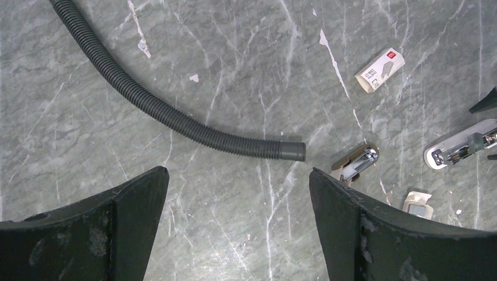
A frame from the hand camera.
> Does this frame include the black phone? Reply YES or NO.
NO.
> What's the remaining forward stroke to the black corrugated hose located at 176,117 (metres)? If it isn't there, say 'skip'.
0.141 metres forward.
